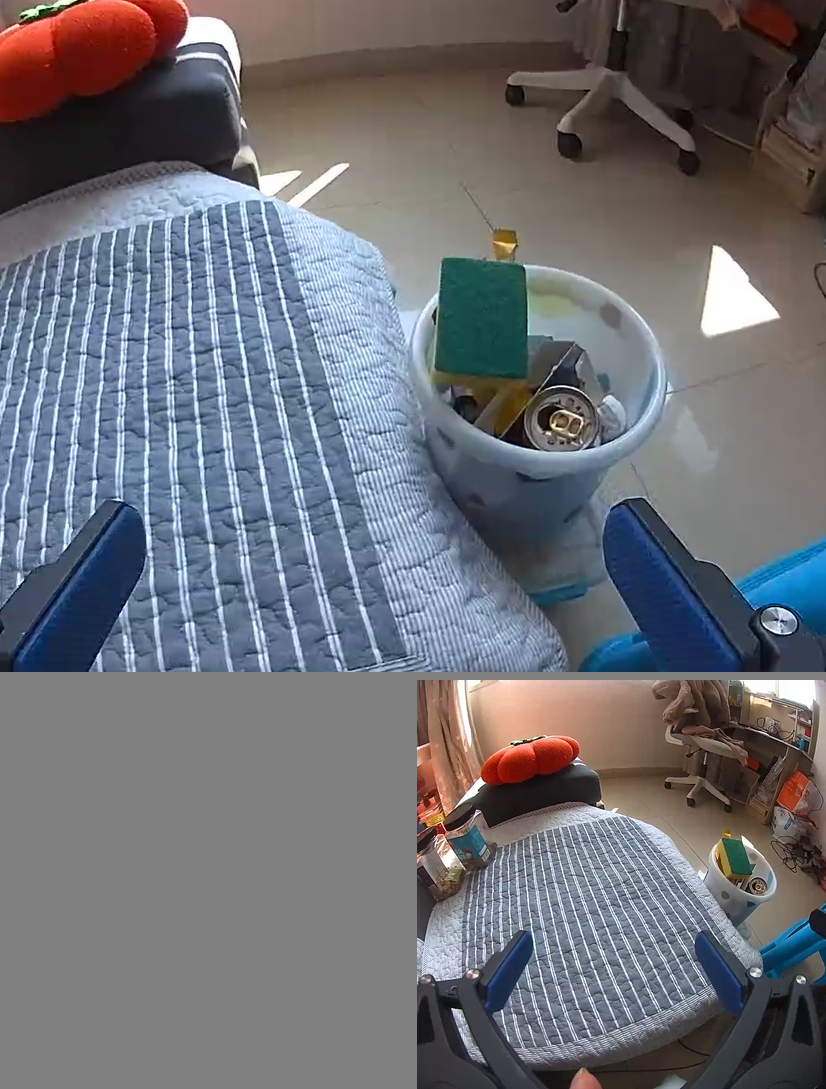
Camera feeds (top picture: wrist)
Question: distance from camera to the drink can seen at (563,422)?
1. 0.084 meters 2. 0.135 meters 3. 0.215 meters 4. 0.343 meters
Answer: 4.

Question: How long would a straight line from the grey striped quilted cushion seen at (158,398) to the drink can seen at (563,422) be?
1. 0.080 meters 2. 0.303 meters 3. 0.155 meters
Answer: 2.

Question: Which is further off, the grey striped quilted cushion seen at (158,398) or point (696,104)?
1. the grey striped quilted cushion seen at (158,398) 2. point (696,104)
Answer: 2.

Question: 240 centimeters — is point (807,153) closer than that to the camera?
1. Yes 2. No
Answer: 1.

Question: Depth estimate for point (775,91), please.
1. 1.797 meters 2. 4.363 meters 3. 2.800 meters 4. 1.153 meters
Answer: 4.

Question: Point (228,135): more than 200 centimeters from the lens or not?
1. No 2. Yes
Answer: 1.

